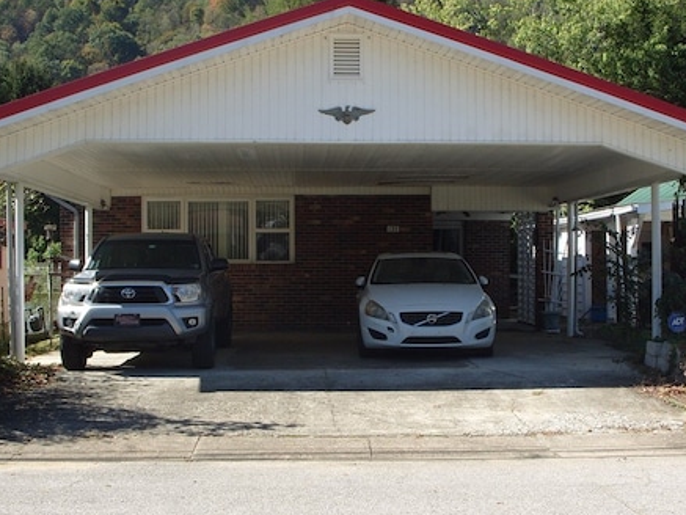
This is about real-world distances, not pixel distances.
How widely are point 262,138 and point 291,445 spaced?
4.20 metres

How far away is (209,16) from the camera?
156 feet

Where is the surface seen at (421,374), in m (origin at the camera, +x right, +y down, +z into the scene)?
(0.98, 1.46, 11.86)

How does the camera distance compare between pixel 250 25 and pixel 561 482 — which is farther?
pixel 250 25

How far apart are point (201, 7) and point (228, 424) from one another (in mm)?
39874

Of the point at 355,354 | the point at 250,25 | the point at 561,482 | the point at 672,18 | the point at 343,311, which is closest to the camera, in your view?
the point at 561,482

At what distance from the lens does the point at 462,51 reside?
1129cm

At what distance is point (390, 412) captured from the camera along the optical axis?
10054mm

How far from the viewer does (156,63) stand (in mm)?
11035

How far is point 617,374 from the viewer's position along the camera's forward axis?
1204 centimetres

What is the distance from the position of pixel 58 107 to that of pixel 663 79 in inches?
1066

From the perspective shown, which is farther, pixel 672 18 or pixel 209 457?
pixel 672 18

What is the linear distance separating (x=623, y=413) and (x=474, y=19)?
3927cm

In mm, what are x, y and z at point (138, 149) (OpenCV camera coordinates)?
(-2723, -1434, 12775)

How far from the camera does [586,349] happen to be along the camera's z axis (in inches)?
580

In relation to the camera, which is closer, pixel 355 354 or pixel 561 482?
pixel 561 482

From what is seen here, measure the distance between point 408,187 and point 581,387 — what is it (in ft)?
26.7

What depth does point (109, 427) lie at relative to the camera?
932cm

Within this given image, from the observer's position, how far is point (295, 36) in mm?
11390

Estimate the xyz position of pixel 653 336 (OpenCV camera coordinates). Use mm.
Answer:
(4176, 1065, 12765)

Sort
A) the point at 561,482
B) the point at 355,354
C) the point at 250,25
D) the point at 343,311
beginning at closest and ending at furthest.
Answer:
the point at 561,482
the point at 250,25
the point at 355,354
the point at 343,311

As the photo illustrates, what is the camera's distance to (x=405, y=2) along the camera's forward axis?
50950mm

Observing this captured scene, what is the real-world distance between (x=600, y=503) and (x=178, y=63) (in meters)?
6.96
